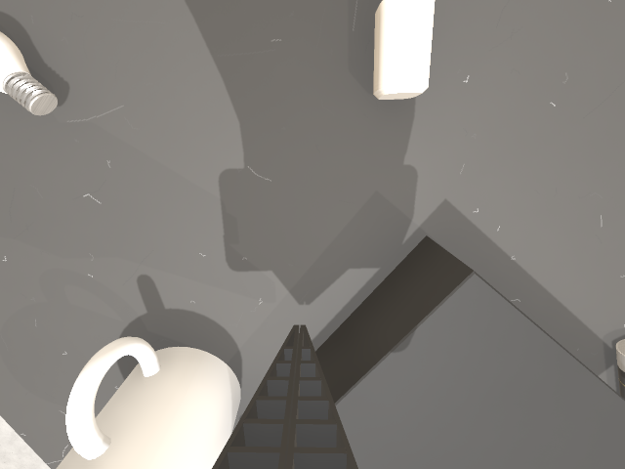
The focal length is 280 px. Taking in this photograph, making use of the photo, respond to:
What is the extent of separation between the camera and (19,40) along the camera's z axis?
5.49 inches

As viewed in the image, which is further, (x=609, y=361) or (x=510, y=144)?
(x=609, y=361)

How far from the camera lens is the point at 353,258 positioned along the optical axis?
0.18 meters

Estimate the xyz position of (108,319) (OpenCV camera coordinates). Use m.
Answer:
(-0.138, 0.058, 0.189)

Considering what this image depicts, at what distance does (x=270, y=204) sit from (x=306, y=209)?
2.2 cm

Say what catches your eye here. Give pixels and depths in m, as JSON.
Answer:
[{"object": "mug", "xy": [152, 410], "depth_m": 0.149}, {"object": "charger", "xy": [402, 48], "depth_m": 0.122}, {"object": "box", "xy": [463, 379], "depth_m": 0.142}, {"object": "bulb", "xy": [22, 81], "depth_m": 0.129}]

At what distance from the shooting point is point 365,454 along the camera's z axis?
15.7 centimetres

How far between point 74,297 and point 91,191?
0.247ft

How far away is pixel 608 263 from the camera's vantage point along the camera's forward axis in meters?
0.18

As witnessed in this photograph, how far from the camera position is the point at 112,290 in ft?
0.60

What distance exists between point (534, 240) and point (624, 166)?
6.3 centimetres

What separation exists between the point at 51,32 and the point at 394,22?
167 millimetres

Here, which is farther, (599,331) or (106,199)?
(599,331)

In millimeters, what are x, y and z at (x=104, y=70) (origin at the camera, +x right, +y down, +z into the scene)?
(-108, -85, 144)

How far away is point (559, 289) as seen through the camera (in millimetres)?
188

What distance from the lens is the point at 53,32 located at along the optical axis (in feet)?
0.46

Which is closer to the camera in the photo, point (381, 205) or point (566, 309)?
point (381, 205)

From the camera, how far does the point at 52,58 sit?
142mm
